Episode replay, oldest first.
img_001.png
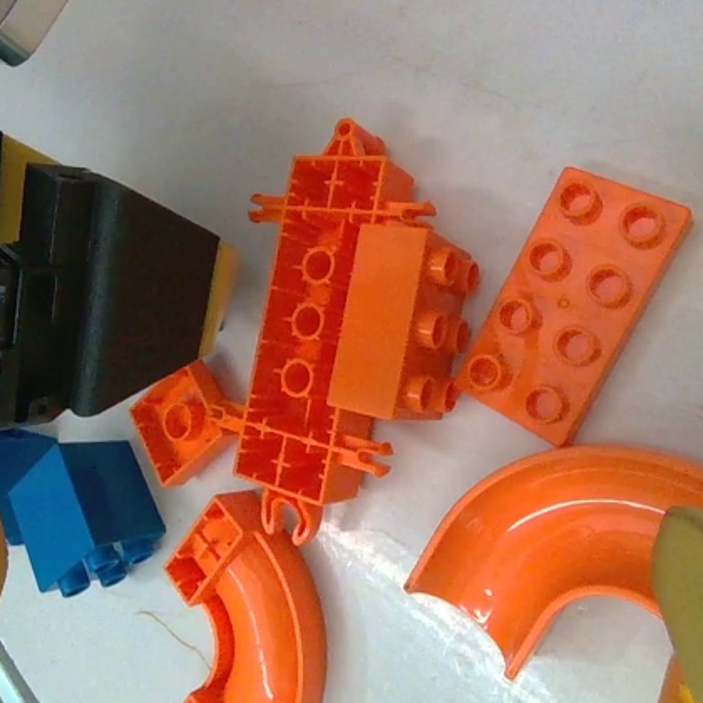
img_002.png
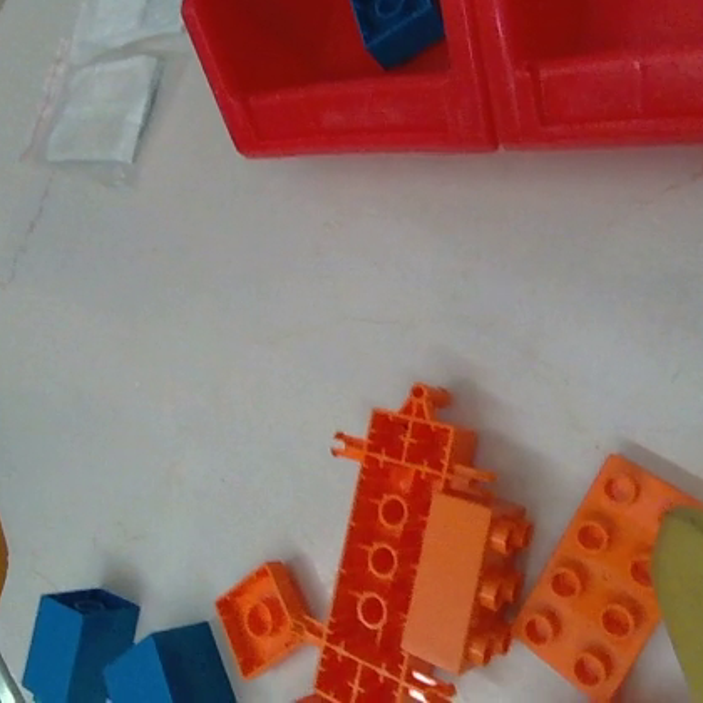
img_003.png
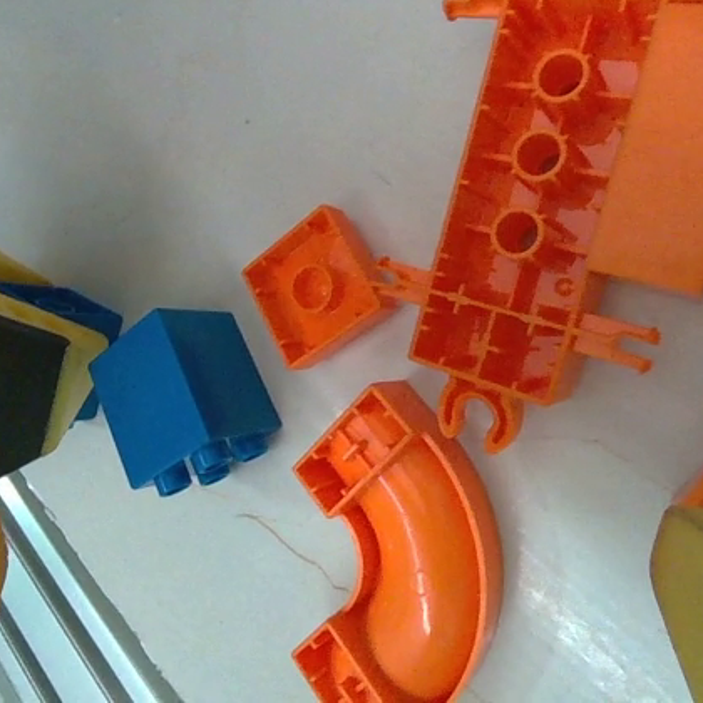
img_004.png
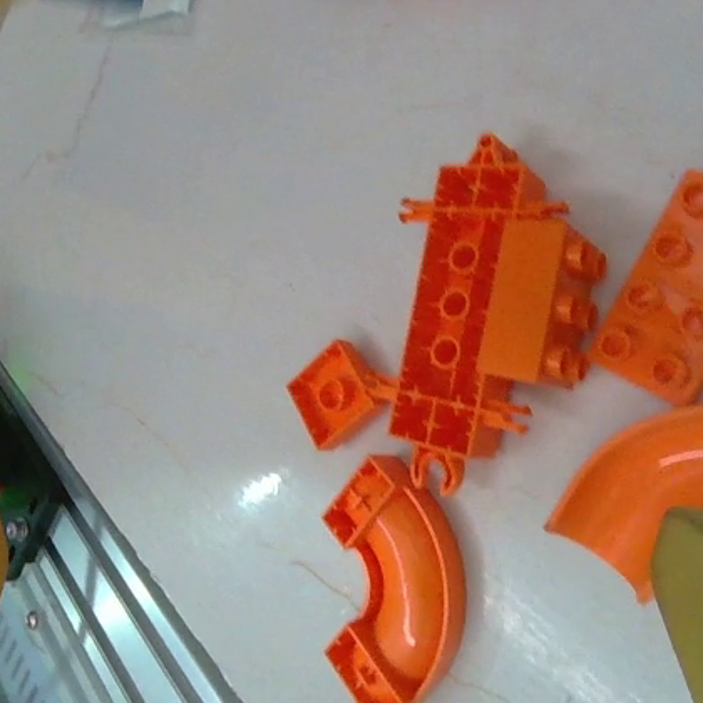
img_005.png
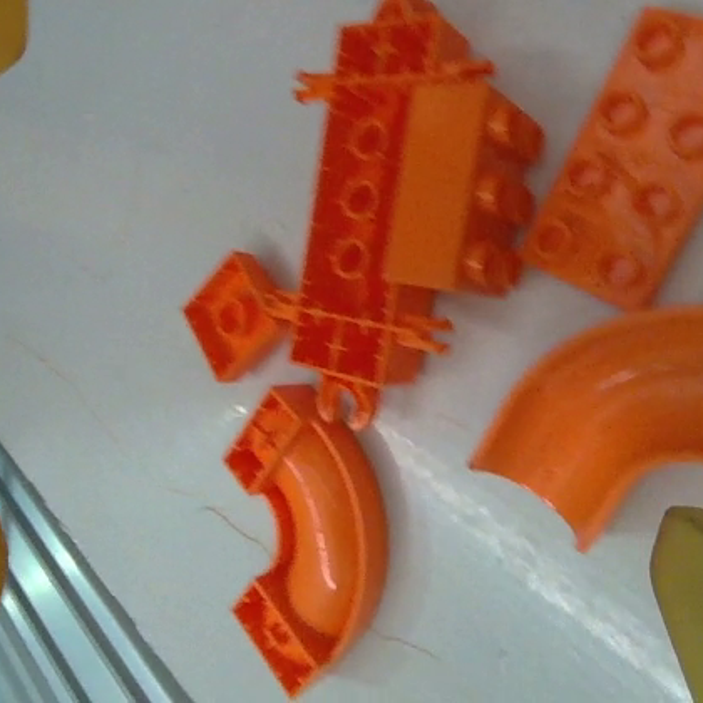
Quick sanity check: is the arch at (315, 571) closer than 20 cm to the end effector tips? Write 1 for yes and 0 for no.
1
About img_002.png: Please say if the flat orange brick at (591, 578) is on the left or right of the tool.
Right
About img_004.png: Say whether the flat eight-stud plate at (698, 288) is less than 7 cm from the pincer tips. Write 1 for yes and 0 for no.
0
